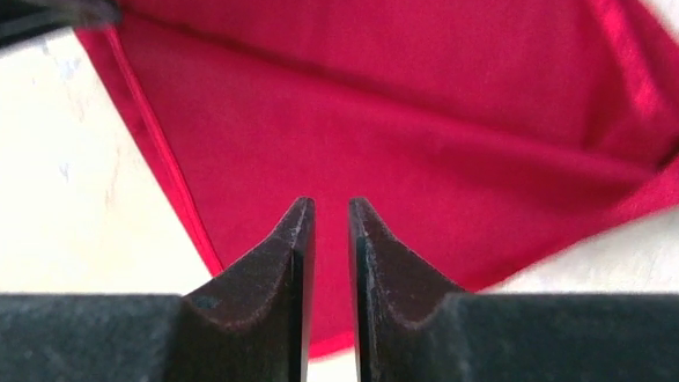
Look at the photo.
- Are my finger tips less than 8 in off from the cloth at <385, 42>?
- yes
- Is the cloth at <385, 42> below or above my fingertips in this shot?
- above
